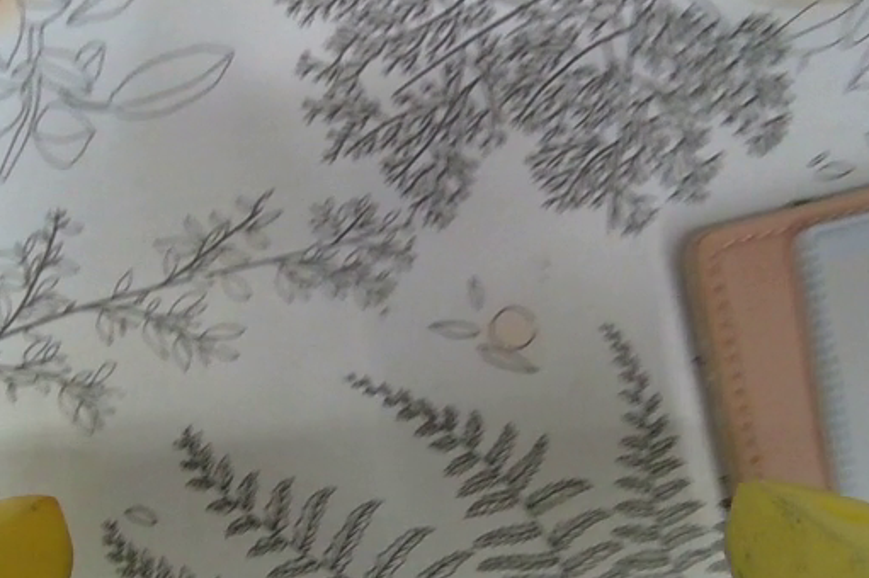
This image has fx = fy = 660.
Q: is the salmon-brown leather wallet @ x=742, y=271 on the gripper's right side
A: yes
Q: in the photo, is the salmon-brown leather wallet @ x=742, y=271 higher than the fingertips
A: Yes.
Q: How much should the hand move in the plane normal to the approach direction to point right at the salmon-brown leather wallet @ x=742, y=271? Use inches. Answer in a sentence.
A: To center the salmon-brown leather wallet @ x=742, y=271 on the tool axis, the gripper moves 2.3 inches right and 1.0 inches up.
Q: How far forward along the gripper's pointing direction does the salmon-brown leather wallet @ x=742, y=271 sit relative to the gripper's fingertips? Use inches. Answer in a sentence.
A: The salmon-brown leather wallet @ x=742, y=271 lies ahead of the gripper tips, along the gripper axis, by 1.3 inches.
